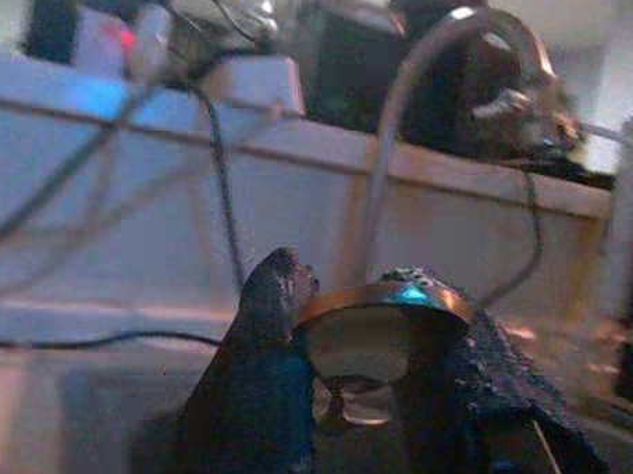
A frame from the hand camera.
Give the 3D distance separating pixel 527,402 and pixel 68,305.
around 47.1 cm
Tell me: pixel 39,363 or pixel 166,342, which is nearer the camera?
pixel 39,363
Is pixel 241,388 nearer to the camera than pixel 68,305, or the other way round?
pixel 241,388
